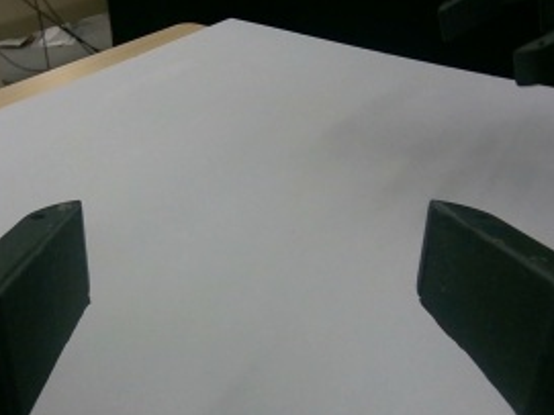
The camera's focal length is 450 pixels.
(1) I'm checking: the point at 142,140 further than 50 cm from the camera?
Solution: no
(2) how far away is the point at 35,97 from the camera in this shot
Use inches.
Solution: 17.3 in
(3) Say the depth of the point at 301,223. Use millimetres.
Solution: 315 mm
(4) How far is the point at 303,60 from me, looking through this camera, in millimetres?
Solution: 553 mm
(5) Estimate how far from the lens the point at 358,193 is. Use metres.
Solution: 0.346 m
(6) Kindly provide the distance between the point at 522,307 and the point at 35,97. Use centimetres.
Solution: 48.5 cm
